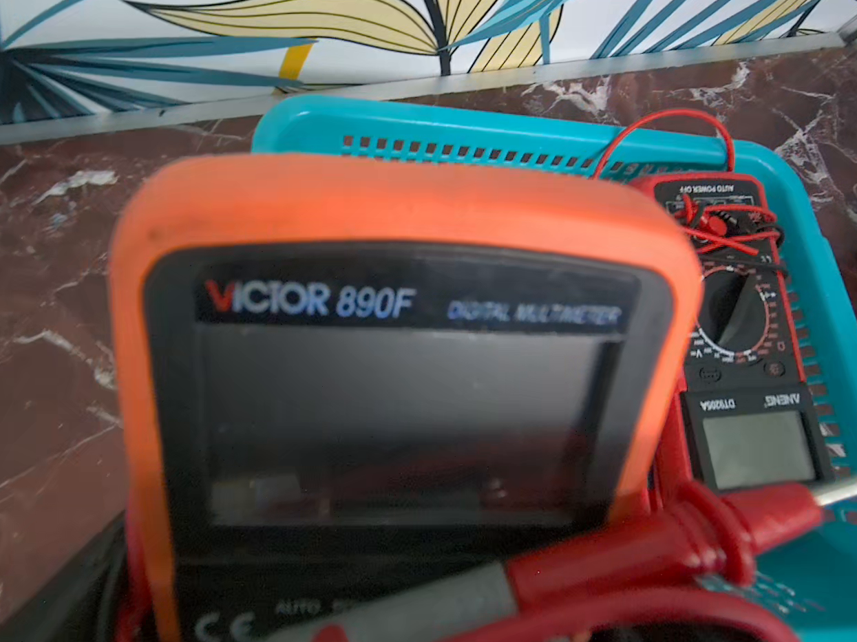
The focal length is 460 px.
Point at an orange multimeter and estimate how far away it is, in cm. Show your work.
Pixel: (400, 343)
Endpoints: (123, 419), (676, 379)
Size in the image = sqrt((676 - 123)**2 + (419 - 379)**2) = 554 px
Physical size ~ 7.5 cm
Depth = focal length * physical size / size in the image = 460 * 7.5 / 554 = 6.2 cm
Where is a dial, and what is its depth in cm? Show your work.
Pixel: (735, 303)
Endpoints: (728, 361), (743, 266)
Size in the image = sqrt((743 - 728)**2 + (361 - 266)**2) = 96 px
Physical size ~ 5.4 cm
Depth = focal length * physical size / size in the image = 460 * 5.4 / 96 = 25.9 cm
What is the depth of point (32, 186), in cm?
34.1
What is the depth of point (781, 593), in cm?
24.1
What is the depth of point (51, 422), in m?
0.29
